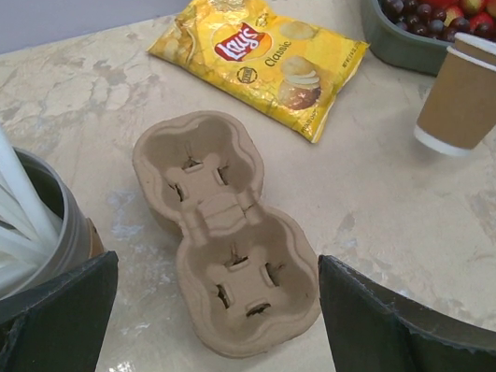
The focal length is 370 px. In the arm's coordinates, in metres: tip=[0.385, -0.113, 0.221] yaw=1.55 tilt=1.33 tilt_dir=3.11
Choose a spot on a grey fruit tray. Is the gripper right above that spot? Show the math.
Grey fruit tray: at (399, 44)
Where the gripper would land: (210, 323)
Error right in the picture ≈ 0.229 m
Error up in the picture ≈ 0.353 m
Picture right, in the arm's axes = (cos(yaw), sin(yaw)) = (cos(1.55), sin(1.55)) = (0.021, 1.000)
Picture up, in the arm's axes = (-sin(yaw), cos(yaw)) = (-1.000, 0.021)
Move = error right * picture right + error up * picture up = 0.229 * (0.021, 1.000) + 0.353 * (-1.000, 0.021) = (-0.348, 0.236) m
Goal = tip + move = (0.385, -0.113) + (-0.348, 0.236) = (0.037, 0.123) m
Length of the move = sqrt((-0.348)^2 + 0.236^2) = 0.420 m
Lined up (within 0.02 m)? 0.420 >= 0.02, so no
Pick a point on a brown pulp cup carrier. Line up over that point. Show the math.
Brown pulp cup carrier: at (226, 232)
Where the gripper would land: (210, 323)
Error right in the picture ≈ 0.010 m
Error up in the picture ≈ 0.071 m
Picture right, in the arm's axes = (cos(yaw), sin(yaw)) = (cos(1.55), sin(1.55)) = (0.021, 1.000)
Picture up, in the arm's axes = (-sin(yaw), cos(yaw)) = (-1.000, 0.021)
Move = error right * picture right + error up * picture up = 0.010 * (0.021, 1.000) + 0.071 * (-1.000, 0.021) = (-0.071, 0.011) m
Goal = tip + move = (0.385, -0.113) + (-0.071, 0.011) = (0.314, -0.102) m
Length of the move = sqrt((-0.071)^2 + 0.011^2) = 0.072 m
Already lined up (within 0.02 m)? 0.072 >= 0.02, so no
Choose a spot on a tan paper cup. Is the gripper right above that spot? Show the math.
Tan paper cup: at (469, 94)
Where the gripper would land: (210, 323)
Error right in the picture ≈ 0.240 m
Error up in the picture ≈ 0.209 m
Picture right, in the arm's axes = (cos(yaw), sin(yaw)) = (cos(1.55), sin(1.55)) = (0.021, 1.000)
Picture up, in the arm's axes = (-sin(yaw), cos(yaw)) = (-1.000, 0.021)
Move = error right * picture right + error up * picture up = 0.240 * (0.021, 1.000) + 0.209 * (-1.000, 0.021) = (-0.204, 0.244) m
Goal = tip + move = (0.385, -0.113) + (-0.204, 0.244) = (0.181, 0.131) m
Length of the move = sqrt((-0.204)^2 + 0.244^2) = 0.318 m
Lined up (within 0.02 m)? 0.318 >= 0.02, so no
